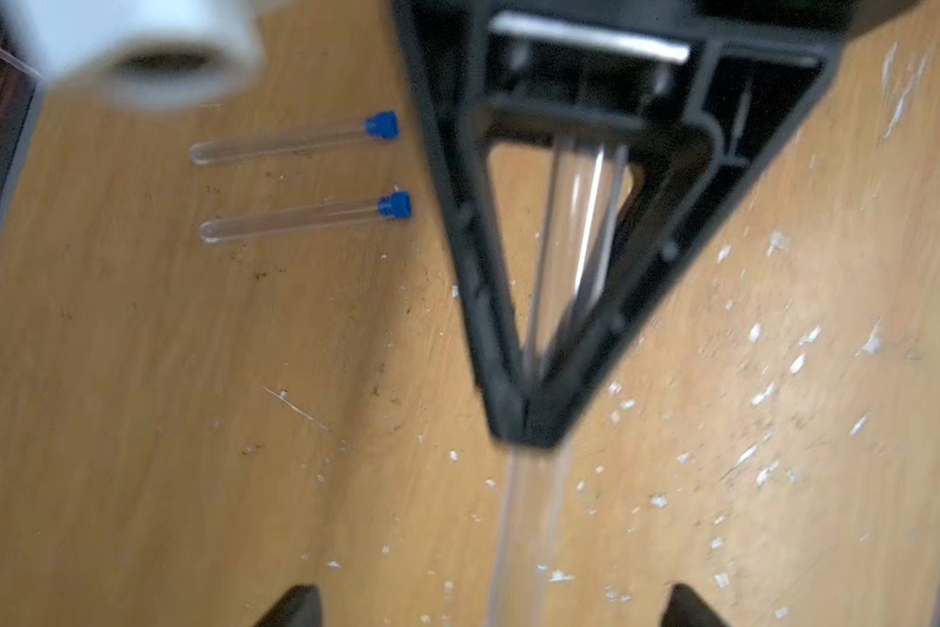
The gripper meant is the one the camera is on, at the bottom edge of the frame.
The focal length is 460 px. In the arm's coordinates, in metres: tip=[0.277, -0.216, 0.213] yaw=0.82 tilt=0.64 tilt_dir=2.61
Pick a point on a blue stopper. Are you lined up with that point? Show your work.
Blue stopper: at (376, 127)
Where the gripper would land if it went straight down: (533, 484)
Error right in the picture ≈ -0.105 m
Error up in the picture ≈ 0.229 m
Picture right, in the arm's axes = (cos(yaw), sin(yaw)) = (cos(0.82), sin(0.82)) = (0.682, 0.731)
Picture up, in the arm's axes = (-sin(yaw), cos(yaw)) = (-0.731, 0.682)
Move = error right · picture right + error up · picture up = -0.105 · (0.682, 0.731) + 0.229 · (-0.731, 0.682) = (-0.239, 0.079) m
Goal = tip + move = (0.277, -0.216) + (-0.239, 0.079) = (0.038, -0.137) m
Length of the move = √((-0.239)² + 0.079²) = 0.252 m
Lined up (within 0.02 m)? 0.252 ≥ 0.02, so no
